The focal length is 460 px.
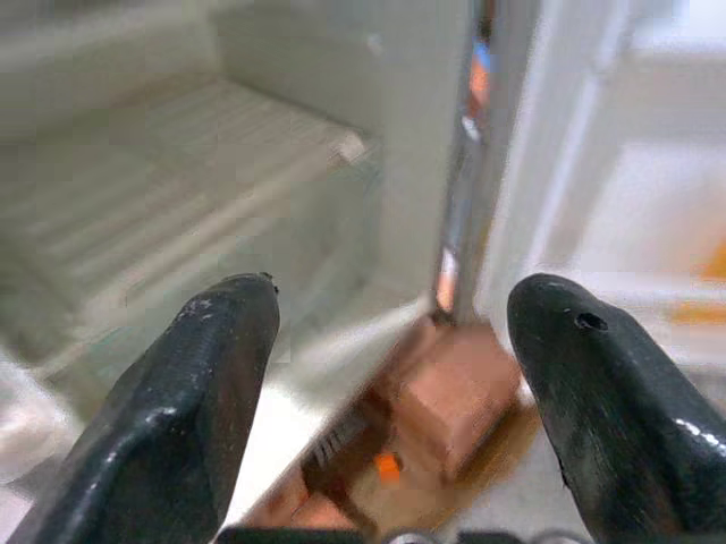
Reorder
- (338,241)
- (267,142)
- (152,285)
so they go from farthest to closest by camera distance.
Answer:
(338,241) > (267,142) > (152,285)

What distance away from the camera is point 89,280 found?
317 millimetres

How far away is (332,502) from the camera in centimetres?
64.0

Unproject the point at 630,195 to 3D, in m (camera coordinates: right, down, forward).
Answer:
(0.269, -0.077, 0.467)

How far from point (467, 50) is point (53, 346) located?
1.305ft

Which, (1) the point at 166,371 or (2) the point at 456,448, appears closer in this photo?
(1) the point at 166,371

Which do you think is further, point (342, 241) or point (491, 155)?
point (342, 241)

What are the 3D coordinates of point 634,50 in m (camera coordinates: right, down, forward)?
(0.181, -0.150, 0.308)

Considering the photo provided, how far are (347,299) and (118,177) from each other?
0.321 meters

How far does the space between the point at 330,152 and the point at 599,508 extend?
41.0 cm

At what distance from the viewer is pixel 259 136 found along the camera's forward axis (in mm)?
435

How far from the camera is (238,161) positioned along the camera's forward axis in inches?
16.03

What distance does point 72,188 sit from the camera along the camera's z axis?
38.1 centimetres

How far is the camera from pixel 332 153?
448mm

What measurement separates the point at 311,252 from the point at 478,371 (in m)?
0.293

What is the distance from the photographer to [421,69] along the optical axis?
1.429ft

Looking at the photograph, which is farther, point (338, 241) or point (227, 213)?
point (338, 241)

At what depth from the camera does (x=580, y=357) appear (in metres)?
0.075

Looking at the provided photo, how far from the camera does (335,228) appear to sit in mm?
528

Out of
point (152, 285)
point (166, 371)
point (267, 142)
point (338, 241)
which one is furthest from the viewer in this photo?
point (338, 241)

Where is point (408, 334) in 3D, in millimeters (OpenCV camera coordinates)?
(55, 90, 632)

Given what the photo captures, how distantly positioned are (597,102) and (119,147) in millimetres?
405

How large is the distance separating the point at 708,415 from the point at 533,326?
0.117 feet
